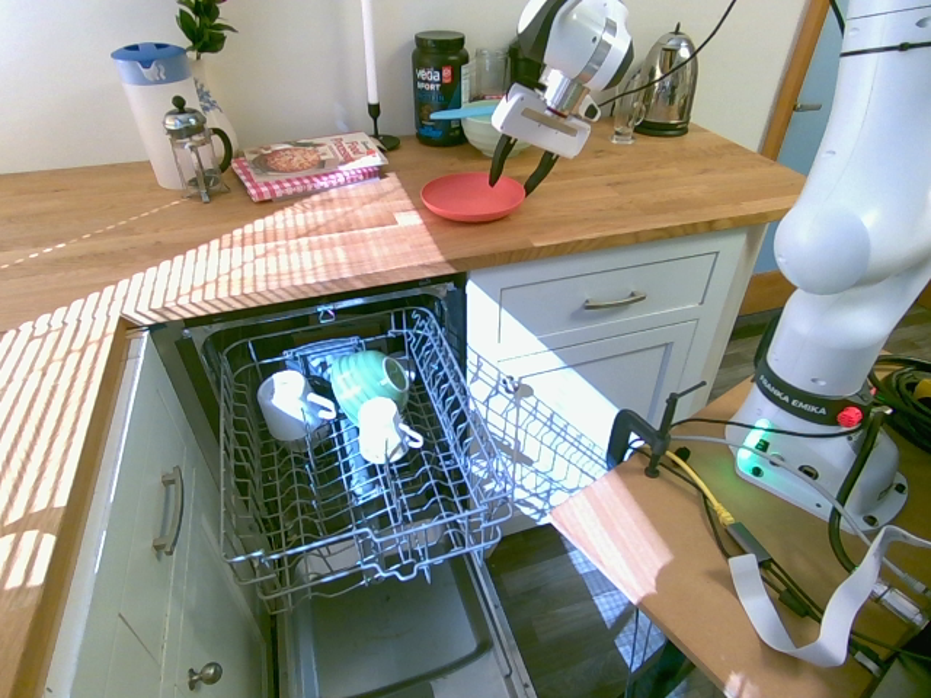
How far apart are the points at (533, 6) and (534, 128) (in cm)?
20.9
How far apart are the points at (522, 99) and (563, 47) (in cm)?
12.7
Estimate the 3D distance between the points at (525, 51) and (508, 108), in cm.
10.7
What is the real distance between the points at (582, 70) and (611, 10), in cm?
10.4
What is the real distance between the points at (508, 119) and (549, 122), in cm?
8.8
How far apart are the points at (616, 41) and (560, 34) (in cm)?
8.5
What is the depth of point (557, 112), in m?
0.976
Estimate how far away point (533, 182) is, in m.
1.086
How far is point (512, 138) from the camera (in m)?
0.992
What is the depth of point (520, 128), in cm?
97.6
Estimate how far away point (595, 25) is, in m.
0.819
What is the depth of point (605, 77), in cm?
85.4
